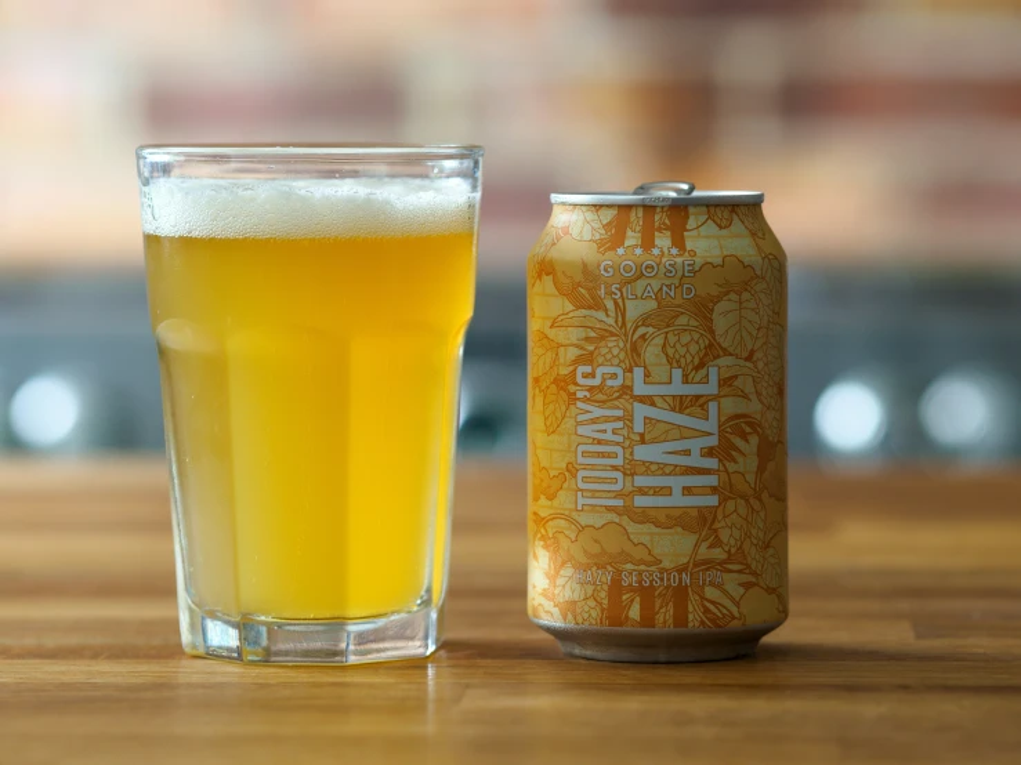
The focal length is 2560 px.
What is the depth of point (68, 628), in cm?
68.6
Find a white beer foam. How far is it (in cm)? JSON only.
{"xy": [308, 206], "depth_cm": 63.7}
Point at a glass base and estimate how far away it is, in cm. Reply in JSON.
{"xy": [312, 638], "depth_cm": 64.2}
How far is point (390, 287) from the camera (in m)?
0.64
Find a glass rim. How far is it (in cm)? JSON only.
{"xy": [310, 152], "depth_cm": 64.0}
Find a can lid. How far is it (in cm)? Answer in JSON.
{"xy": [661, 195], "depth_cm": 63.2}
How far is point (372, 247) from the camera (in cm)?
64.0
